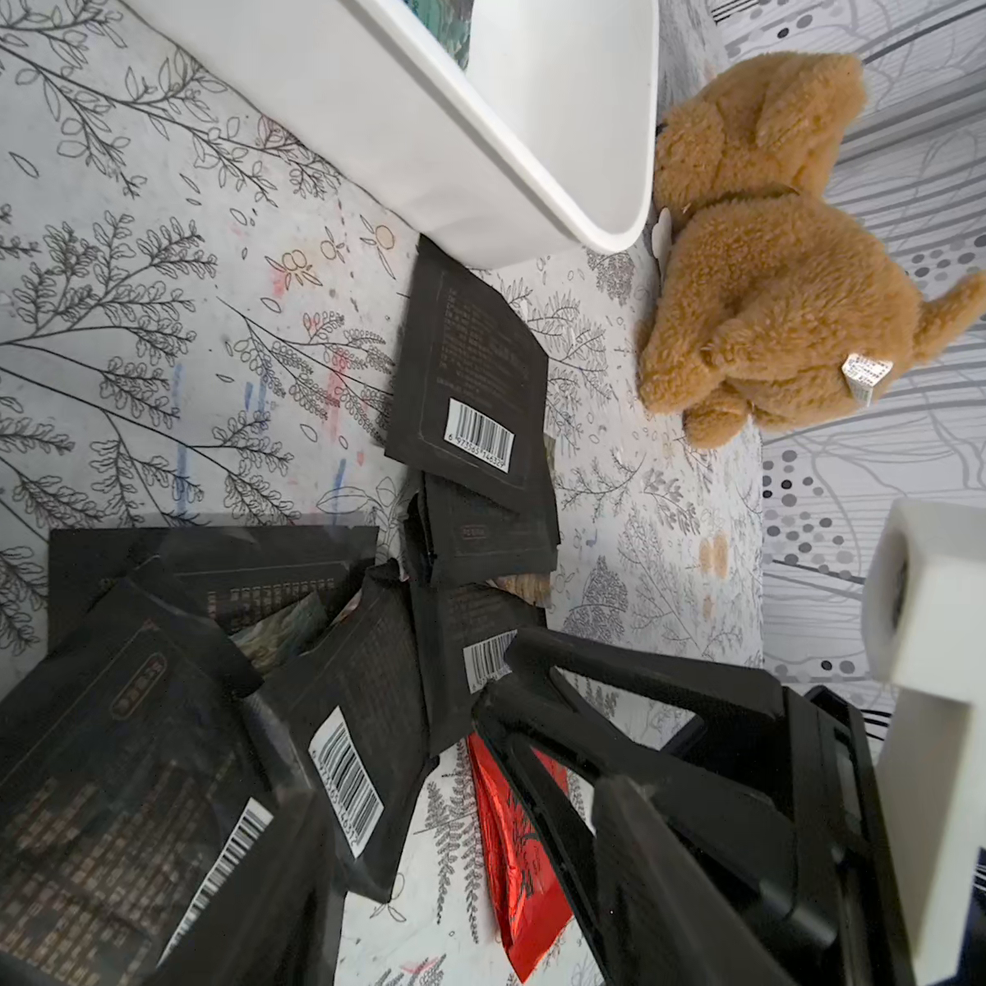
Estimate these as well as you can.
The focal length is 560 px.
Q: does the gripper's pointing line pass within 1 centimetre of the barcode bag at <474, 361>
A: Nope.
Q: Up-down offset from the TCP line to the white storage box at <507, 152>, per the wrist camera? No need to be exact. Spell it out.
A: Up by ten centimetres.
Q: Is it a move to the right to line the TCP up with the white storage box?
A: Yep.
